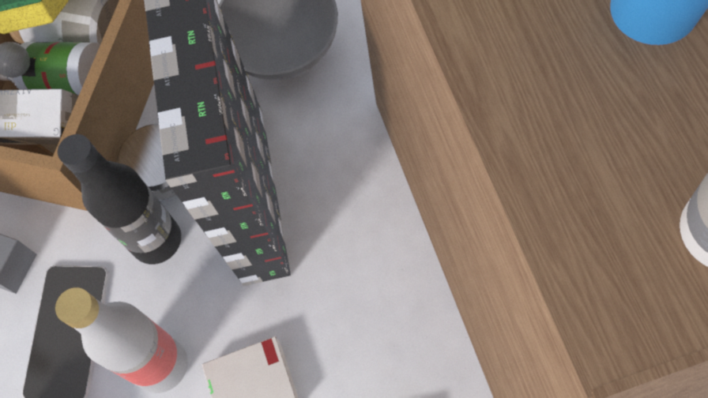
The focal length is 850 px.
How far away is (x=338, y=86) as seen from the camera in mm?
1017

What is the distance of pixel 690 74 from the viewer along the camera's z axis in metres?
0.520

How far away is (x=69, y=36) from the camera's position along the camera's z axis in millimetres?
1001

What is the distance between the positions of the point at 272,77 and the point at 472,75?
0.476m

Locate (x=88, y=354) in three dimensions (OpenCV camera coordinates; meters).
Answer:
(-0.239, 0.140, 0.769)

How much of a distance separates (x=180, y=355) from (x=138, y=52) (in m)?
0.356

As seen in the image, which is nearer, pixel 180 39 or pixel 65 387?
pixel 180 39

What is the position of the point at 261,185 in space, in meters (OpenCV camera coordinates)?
(-0.091, -0.013, 0.837)

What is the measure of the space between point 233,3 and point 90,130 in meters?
0.240

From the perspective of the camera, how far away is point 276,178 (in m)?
0.977

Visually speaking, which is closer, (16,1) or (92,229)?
(16,1)

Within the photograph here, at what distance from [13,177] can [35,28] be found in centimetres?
19.2

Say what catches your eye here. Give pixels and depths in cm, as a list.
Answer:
- bowl (280, 34): 104.9 cm
- box (215, 137): 67.9 cm
- bottle (122, 202): 81.5 cm

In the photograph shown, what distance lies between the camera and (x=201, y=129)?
0.683 meters

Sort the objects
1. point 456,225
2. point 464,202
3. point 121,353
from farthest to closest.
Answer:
point 121,353 > point 456,225 > point 464,202

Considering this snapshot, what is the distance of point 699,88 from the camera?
51.5cm

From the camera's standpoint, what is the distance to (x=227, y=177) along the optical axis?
0.686 m

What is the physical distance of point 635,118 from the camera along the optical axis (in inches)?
20.15
